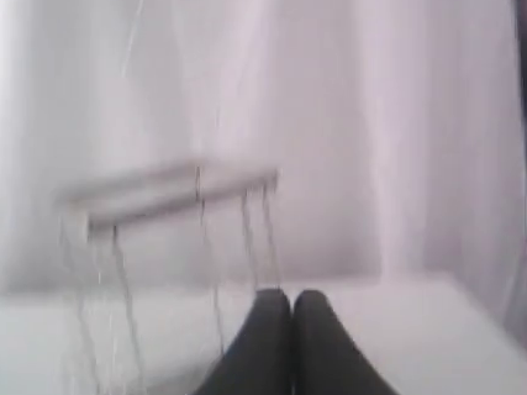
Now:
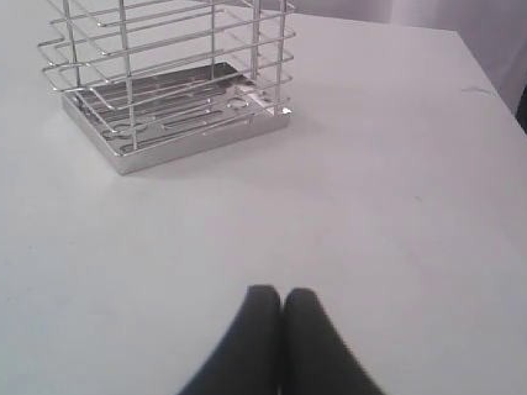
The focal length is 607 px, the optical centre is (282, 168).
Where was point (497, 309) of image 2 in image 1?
out of view
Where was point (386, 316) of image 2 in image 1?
out of view
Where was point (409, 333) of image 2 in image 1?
out of view
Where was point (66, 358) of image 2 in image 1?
out of view
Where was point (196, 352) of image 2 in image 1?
out of view
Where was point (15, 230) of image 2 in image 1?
out of view
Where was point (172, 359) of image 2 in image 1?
out of view
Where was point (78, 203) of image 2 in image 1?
out of view
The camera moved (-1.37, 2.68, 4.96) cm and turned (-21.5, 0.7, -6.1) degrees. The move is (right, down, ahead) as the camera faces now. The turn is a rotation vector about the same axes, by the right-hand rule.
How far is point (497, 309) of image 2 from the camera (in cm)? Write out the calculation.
Match in image 1: out of view, so can't triangulate
Depth by eye ≈ 36.7 cm
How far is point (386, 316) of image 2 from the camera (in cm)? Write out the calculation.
Match in image 1: out of view, so can't triangulate
Depth by eye ≈ 35.4 cm
